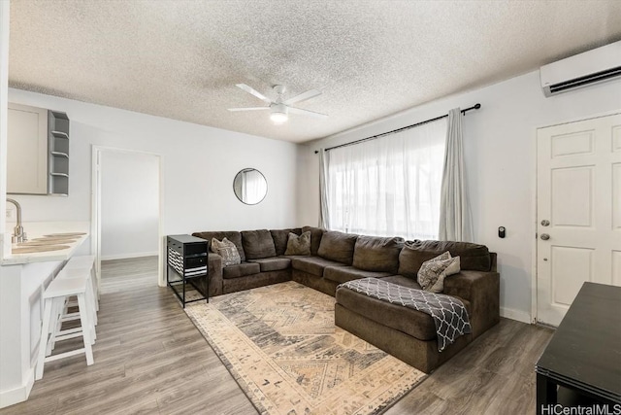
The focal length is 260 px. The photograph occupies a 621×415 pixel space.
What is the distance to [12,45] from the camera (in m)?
2.28

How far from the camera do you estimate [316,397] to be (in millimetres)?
1688

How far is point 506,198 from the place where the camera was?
9.68 feet

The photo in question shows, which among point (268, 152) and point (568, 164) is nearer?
point (568, 164)

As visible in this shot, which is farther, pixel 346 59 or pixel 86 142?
pixel 86 142

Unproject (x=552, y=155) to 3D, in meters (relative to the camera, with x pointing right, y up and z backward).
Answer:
(2.50, 0.53, -2.66)

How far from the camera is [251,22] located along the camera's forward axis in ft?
6.54

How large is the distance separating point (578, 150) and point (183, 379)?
404 centimetres

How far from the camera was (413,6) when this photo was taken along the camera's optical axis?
1819 millimetres

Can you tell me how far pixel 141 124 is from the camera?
13.1 feet

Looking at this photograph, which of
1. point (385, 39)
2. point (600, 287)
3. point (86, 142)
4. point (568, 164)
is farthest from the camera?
point (86, 142)

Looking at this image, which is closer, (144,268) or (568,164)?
(568,164)

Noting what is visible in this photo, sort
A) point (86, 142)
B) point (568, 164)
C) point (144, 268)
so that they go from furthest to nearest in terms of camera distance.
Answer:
1. point (144, 268)
2. point (86, 142)
3. point (568, 164)

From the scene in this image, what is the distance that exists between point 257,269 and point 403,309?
2.49 meters

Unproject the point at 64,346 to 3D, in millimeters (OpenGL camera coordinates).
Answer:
(-2242, -1265, -2354)

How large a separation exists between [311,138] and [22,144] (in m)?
4.21

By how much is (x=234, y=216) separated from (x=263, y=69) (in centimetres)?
295

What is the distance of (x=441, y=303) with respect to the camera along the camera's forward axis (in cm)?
212

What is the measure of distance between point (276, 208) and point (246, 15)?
12.9 ft

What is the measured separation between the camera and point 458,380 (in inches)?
73.6

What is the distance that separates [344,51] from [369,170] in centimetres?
231

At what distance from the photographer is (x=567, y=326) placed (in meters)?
1.00

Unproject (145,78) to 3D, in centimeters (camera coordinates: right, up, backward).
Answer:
(-185, 144, -289)
